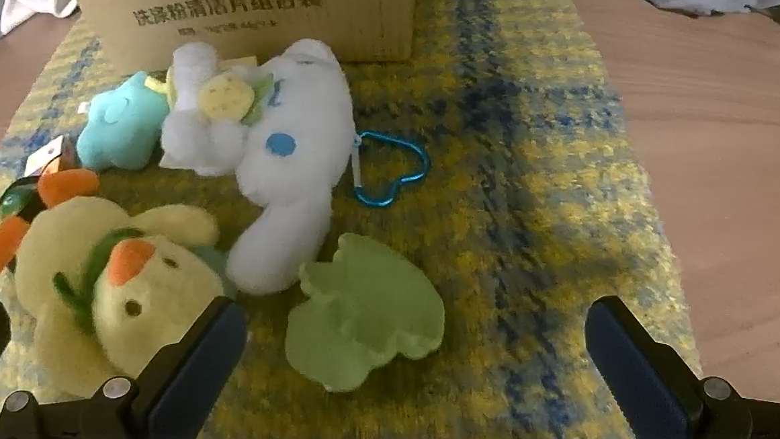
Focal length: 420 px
is the green toy @ (372, 306) thinner than 7.3 centimetres across
True or false?
true
camera to the green toy @ (372, 306) distance pls
A rough figure will do. Don't use digits.
fourteen centimetres
